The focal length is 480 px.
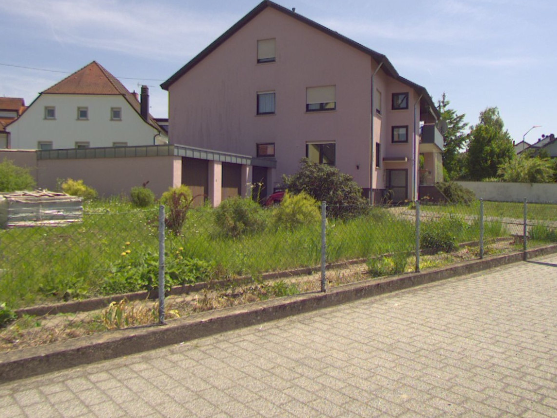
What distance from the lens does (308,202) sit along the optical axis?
34.2 ft

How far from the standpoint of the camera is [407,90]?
28232mm

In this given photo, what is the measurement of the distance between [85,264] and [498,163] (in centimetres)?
4963

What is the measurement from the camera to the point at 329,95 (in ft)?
83.9

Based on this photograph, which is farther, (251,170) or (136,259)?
(251,170)

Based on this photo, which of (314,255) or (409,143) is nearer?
(314,255)

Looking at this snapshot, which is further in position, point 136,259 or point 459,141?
point 459,141

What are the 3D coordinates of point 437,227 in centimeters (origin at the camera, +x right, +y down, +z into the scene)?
(348, 37, 1071)

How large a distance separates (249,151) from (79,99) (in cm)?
2477

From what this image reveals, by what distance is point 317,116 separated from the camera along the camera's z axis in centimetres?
2577

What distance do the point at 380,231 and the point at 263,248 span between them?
3293 millimetres

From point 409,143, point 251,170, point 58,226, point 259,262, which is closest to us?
point 259,262

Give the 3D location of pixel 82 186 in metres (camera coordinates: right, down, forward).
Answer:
(-7.48, -0.81, 18.13)

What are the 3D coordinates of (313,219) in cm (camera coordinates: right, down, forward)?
(75, 22, 1031)

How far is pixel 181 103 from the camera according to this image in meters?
29.2

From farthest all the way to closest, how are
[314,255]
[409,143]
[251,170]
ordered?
[409,143]
[251,170]
[314,255]

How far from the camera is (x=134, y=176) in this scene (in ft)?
61.4

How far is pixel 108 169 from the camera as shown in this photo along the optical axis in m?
19.2

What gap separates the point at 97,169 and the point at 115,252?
46.5 ft

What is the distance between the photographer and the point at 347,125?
25149 millimetres

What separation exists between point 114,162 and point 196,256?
1360cm

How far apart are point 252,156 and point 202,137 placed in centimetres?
359

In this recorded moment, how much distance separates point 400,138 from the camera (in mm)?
28559
